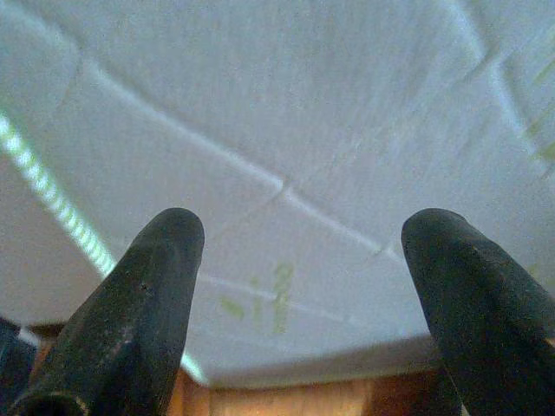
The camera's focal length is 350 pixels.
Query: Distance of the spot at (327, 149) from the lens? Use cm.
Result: Roughly 16.9 centimetres
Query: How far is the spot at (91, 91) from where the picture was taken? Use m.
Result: Roughly 0.131 metres
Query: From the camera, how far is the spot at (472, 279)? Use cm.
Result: Roughly 6.8 centimetres
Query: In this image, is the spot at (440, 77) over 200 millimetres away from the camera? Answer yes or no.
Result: No
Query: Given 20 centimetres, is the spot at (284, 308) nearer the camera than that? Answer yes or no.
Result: No
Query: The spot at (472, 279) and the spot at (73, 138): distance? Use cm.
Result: Roughly 15.4 centimetres
